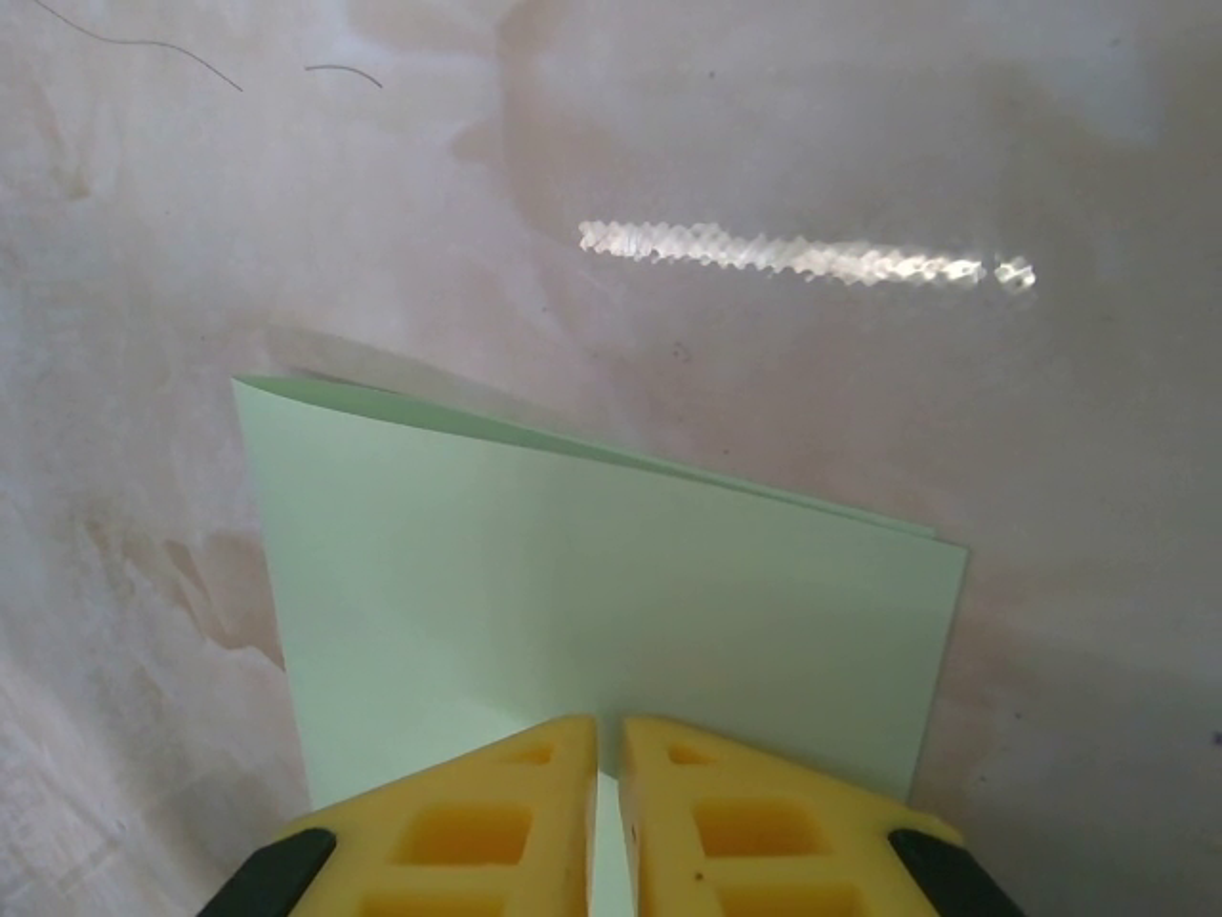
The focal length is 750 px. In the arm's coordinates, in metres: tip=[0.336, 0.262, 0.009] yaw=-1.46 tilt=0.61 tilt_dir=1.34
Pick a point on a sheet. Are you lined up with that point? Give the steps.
Sheet: at (575, 595)
Going straight down, the gripper lands at: (617, 750)
Offset right in the image ~ -0.005 m
Offset up in the image ~ 0.021 m
Image right, in the arm's axes = (cos(yaw), sin(yaw)) = (cos(-1.46), sin(-1.46)) = (0.111, -0.994)
Image up, in the arm's axes = (-sin(yaw), cos(yaw)) = (0.994, 0.111)
Move = offset right * image right + offset up * image up = -0.005 * (0.111, -0.994) + 0.021 * (0.994, 0.111) = (0.020, 0.007) m
New position = tip + move = (0.336, 0.262) + (0.020, 0.007) = (0.356, 0.269) m
Distance to move = sqrt(0.020**2 + 0.007**2) = 0.021 m
Lined up (within 0.02 m)? 0.021 >= 0.02, so no
